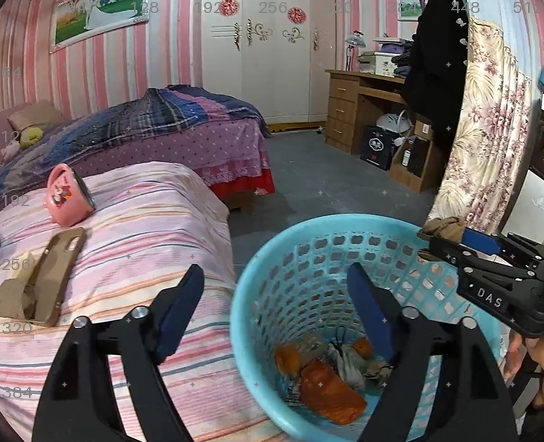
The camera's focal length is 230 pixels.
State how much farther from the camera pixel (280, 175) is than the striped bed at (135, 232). It's 128.3 centimetres farther away.
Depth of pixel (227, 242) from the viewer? Looks like 44.6 centimetres.
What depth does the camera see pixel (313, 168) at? About 162.1 centimetres.
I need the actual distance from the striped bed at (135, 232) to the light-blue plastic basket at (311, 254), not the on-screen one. Somewhere around 21.0 centimetres.
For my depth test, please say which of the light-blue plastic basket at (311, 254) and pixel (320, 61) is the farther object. Pixel (320, 61) sits farther back.
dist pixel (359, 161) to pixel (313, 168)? Best guess: 47.4 centimetres.
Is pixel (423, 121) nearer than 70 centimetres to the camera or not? No.
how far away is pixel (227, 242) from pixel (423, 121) About 145.2 centimetres apart.
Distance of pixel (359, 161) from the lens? That's 177.2 centimetres.
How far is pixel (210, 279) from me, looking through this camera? Approximately 21.0 centimetres.
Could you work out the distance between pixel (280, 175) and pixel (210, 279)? That's roughly 135.9 centimetres.
